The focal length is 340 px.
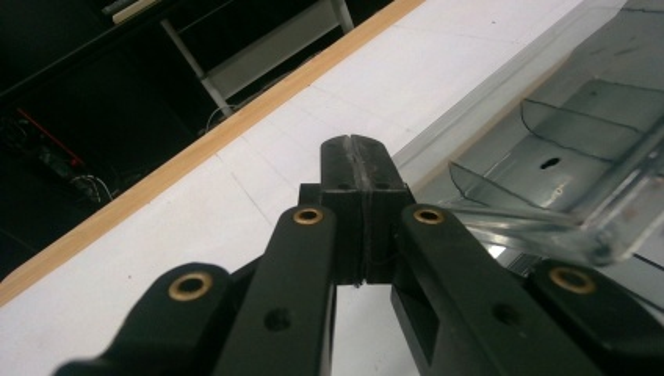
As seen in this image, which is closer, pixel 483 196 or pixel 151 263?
pixel 483 196

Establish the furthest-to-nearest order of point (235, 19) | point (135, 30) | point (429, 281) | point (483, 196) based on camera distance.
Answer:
1. point (235, 19)
2. point (135, 30)
3. point (483, 196)
4. point (429, 281)

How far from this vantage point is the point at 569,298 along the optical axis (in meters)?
0.058

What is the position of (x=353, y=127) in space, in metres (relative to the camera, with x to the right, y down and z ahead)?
(0.017, -0.051, 0.282)

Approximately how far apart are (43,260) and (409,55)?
1.471 ft

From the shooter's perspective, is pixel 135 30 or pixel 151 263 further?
pixel 135 30

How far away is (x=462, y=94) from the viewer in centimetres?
25.7

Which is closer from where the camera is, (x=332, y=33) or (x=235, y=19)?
(x=235, y=19)

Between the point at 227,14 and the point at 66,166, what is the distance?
999 mm

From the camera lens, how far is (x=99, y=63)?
131.6cm

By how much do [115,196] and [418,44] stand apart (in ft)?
5.684

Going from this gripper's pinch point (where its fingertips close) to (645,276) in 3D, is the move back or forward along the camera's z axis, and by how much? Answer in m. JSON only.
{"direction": "forward", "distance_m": 0.028}

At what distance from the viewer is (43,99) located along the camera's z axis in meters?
1.432

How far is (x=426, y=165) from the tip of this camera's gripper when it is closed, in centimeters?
8.0

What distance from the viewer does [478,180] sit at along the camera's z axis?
173 mm

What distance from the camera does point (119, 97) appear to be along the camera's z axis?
1.420 m

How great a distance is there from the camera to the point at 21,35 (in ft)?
3.857

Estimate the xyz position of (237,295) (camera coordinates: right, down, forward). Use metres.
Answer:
(-0.019, 0.021, 0.067)

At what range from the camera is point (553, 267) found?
65 mm

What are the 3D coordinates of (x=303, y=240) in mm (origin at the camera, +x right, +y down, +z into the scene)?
(-6, 11, 72)

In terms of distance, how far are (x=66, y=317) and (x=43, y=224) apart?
3.847 ft

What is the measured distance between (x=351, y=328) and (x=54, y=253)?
379 millimetres

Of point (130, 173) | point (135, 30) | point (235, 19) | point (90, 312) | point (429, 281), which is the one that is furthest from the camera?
point (130, 173)

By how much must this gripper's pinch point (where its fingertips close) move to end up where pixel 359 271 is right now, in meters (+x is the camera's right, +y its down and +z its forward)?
(0.003, 0.028, -0.011)

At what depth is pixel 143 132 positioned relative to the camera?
5.073 feet

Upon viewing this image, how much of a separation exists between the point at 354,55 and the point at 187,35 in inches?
51.03

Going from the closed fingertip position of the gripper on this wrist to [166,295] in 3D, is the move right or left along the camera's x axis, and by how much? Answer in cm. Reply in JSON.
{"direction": "left", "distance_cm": 3.4}
